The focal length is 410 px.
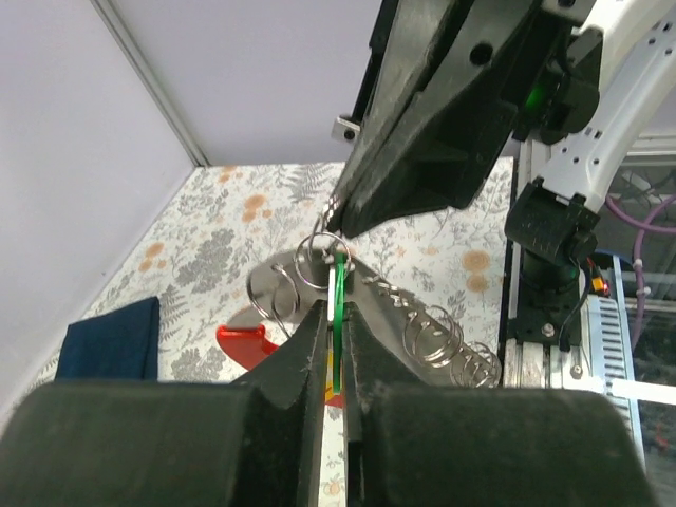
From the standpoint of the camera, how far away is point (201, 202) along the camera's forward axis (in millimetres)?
881

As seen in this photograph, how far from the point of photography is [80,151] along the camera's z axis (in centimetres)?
74.6

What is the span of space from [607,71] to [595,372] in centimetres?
31.5

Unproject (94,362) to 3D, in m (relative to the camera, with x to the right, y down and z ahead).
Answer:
(-0.373, 0.157, 0.617)

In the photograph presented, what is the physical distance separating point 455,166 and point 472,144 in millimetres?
12

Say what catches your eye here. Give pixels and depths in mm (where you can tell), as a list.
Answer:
- coiled wire [428,331]
- red tag [241,342]
- green key [338,311]: 128 mm
- keyring [315,259]

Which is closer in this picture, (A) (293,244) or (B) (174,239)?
(A) (293,244)

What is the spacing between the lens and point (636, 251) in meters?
0.515

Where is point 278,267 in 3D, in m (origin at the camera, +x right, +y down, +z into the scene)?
(-0.021, 0.003, 0.136)

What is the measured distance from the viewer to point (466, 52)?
0.467ft

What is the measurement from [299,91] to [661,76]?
587 millimetres

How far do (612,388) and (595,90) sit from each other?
32.4cm

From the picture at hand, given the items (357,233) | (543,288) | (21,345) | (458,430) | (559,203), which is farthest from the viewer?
(21,345)

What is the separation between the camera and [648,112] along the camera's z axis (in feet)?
1.262

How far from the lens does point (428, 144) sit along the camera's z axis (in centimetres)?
16.0

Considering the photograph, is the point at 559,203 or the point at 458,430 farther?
the point at 559,203

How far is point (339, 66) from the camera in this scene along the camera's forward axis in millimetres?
734

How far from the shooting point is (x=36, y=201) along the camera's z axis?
0.682 m
